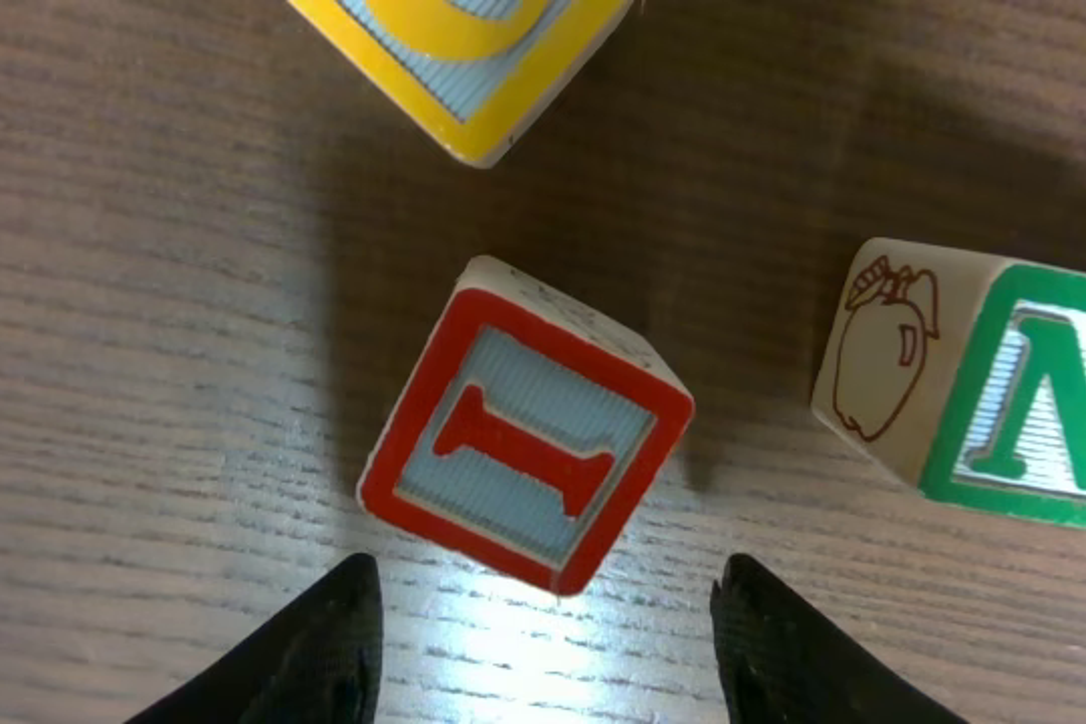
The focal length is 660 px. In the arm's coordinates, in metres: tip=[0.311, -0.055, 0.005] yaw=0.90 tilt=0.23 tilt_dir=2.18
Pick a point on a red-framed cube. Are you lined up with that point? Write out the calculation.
Red-framed cube: at (541, 415)
Where the gripper would land: (531, 537)
Offset right in the picture ≈ -0.001 m
Offset up in the picture ≈ 0.032 m
Picture right, in the arm's axes = (cos(yaw), sin(yaw)) = (cos(0.90), sin(0.90)) = (0.622, 0.783)
Picture up, in the arm's axes = (-sin(yaw), cos(yaw)) = (-0.783, 0.622)
Move = offset right × picture right + offset up × picture up = -0.001 × (0.622, 0.783) + 0.032 × (-0.783, 0.622) = (-0.026, 0.019) m
New position = tip + move = (0.311, -0.055) + (-0.026, 0.019) = (0.285, -0.036) m
Length of the move = √((-0.026)² + 0.019²) = 0.032 m
Lined up (within 0.02 m)? 0.032 ≥ 0.02, so no
